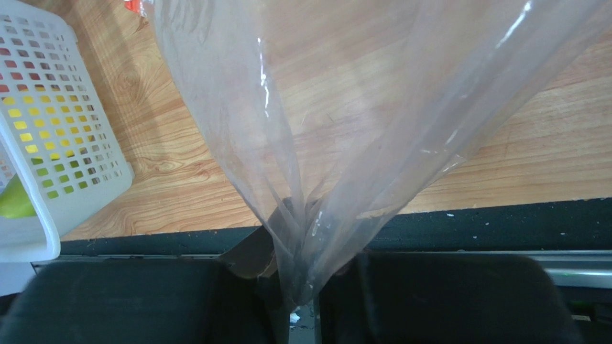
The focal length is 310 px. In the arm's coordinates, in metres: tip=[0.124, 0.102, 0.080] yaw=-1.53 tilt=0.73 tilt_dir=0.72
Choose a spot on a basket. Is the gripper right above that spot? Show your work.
Basket: at (43, 144)
Where the gripper would land: (355, 164)
Offset right in the image ≈ -0.255 m
Offset up in the image ≈ 0.001 m
Image right, in the arm's axes = (cos(yaw), sin(yaw)) = (cos(-1.53), sin(-1.53)) = (0.041, -0.999)
Image up, in the arm's axes = (-sin(yaw), cos(yaw)) = (0.999, 0.041)
Move = offset right × image right + offset up × image up = -0.255 × (0.041, -0.999) + 0.001 × (0.999, 0.041) = (-0.009, 0.255) m
Target = tip + move = (0.124, 0.102) + (-0.009, 0.255) = (0.115, 0.357) m
Length of the move = √((-0.009)² + 0.255²) = 0.255 m
Lined up (within 0.02 m)? 0.255 ≥ 0.02, so no
